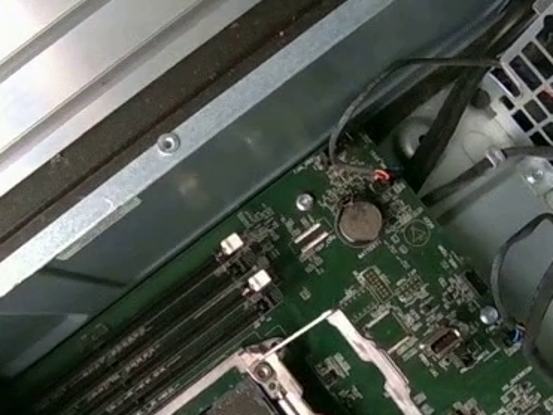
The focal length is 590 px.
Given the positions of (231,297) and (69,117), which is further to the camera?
(69,117)

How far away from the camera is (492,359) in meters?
0.272

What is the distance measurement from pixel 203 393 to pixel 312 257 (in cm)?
8.2

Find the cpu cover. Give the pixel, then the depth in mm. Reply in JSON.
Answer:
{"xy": [392, 379], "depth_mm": 268}

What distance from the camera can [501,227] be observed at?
0.298 metres

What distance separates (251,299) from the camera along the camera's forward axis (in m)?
0.272

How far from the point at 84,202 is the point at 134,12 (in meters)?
0.214

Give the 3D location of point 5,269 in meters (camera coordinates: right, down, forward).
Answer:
(-0.061, 0.014, 0.129)

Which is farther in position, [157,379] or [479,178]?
[479,178]

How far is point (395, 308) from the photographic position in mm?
276

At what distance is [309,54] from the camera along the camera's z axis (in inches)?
5.45

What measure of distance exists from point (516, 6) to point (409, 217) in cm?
10.2

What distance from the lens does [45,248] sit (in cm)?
13.1

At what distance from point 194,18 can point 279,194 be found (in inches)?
4.26

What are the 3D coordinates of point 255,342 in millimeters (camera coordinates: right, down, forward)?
(-10, 63, 272)

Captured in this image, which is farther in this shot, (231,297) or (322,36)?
(231,297)

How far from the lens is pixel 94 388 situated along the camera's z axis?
267 mm

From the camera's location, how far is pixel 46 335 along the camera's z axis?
10.47 inches
